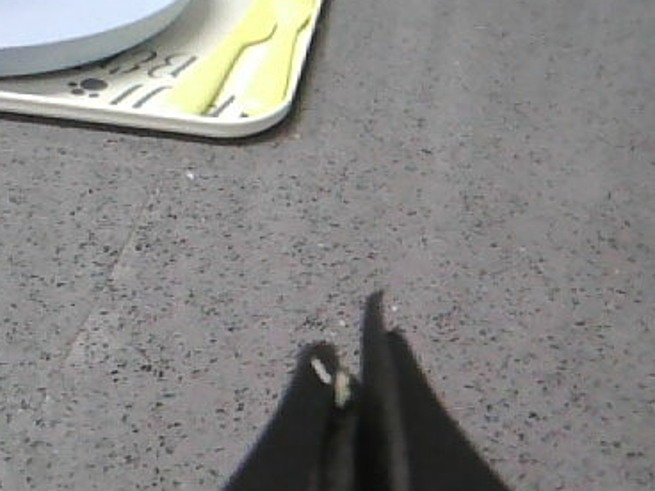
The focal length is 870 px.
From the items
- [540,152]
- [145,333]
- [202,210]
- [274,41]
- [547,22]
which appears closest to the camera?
[145,333]

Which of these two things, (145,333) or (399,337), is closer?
(399,337)

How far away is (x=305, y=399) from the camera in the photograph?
0.097 metres

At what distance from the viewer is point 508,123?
17.96 inches

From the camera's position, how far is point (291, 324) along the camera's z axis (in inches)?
13.16

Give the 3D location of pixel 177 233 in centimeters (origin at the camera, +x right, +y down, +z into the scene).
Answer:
(-6.3, -0.5, 37.0)

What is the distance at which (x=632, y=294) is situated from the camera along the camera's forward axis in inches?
14.18

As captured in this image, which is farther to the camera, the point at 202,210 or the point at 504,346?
the point at 202,210

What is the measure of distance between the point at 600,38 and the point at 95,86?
310 millimetres

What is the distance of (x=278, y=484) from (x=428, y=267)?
287 mm

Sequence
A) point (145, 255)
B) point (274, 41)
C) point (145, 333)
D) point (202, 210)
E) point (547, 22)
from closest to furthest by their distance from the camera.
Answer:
point (145, 333) → point (145, 255) → point (202, 210) → point (274, 41) → point (547, 22)

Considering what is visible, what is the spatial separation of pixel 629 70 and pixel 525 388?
269 millimetres

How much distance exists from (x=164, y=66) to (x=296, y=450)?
416mm

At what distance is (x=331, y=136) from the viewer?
0.437 meters

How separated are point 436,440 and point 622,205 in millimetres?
344

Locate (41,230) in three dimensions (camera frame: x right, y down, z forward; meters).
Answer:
(-0.118, -0.007, 0.367)

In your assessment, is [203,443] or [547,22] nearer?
[203,443]

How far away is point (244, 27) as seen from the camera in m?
0.514

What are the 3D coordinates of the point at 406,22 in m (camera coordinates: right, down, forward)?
(0.050, -0.141, 0.545)

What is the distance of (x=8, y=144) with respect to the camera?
414mm

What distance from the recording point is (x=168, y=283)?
34.7cm

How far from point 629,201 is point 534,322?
10.3cm

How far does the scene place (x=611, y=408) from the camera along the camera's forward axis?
313mm
